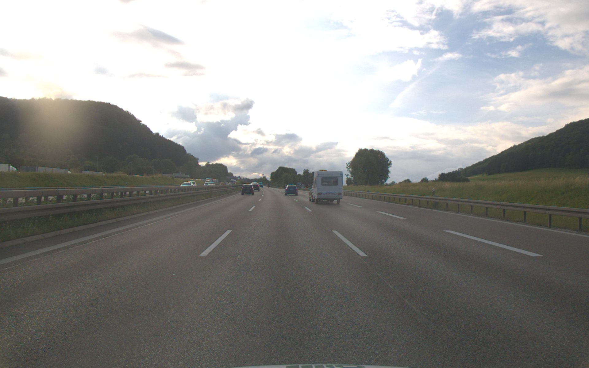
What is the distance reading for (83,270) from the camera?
8.67 m

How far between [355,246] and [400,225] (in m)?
6.81

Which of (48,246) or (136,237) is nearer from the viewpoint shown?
(48,246)

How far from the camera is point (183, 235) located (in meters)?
14.4

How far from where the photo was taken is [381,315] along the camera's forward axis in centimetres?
578

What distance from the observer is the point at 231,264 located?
9.40 m

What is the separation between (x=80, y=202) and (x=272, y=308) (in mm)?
13240

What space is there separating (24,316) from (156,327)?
1.68m

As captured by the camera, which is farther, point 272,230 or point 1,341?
point 272,230

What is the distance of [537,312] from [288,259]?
202 inches

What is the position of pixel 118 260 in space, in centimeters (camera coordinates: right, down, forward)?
(-359, 150, 982)

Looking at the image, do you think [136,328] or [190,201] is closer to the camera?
[136,328]

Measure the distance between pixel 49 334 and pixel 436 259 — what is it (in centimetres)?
736

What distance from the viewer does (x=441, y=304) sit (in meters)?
6.33

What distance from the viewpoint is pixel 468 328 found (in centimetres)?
518

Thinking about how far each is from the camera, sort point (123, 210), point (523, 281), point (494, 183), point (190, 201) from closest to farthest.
1. point (523, 281)
2. point (123, 210)
3. point (190, 201)
4. point (494, 183)

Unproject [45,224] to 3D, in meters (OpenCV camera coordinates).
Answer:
(-7.47, 1.23, 14.58)

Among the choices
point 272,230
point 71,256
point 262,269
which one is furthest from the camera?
point 272,230

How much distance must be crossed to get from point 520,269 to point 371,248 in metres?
3.68

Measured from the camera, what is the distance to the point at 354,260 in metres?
9.94

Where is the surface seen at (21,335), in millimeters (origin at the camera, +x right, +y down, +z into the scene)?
(-2785, 1483, 4974)

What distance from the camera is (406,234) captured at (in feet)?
49.6

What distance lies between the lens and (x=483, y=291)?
717 centimetres
